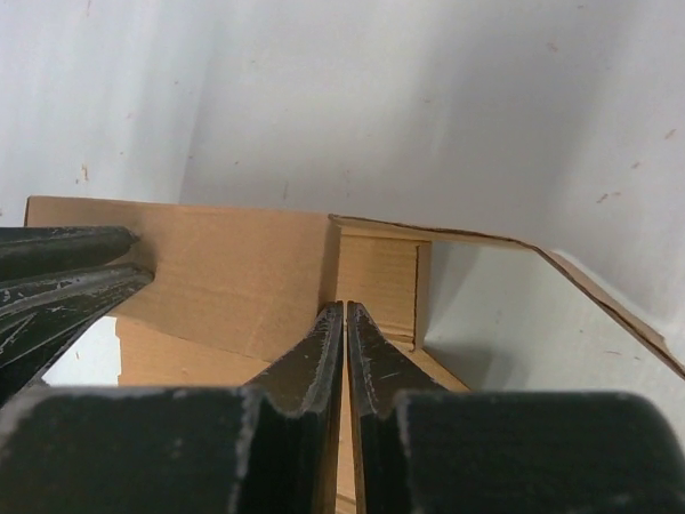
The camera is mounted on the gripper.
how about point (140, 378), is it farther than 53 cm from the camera no
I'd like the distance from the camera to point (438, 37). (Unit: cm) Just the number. 20.6
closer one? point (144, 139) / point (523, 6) point (523, 6)
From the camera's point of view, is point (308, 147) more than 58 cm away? no
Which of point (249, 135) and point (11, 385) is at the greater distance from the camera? point (249, 135)
